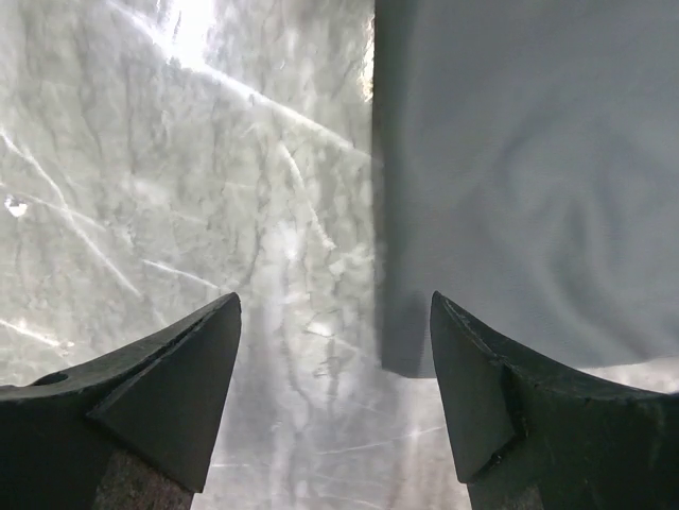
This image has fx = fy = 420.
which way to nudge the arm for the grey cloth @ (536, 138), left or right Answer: right
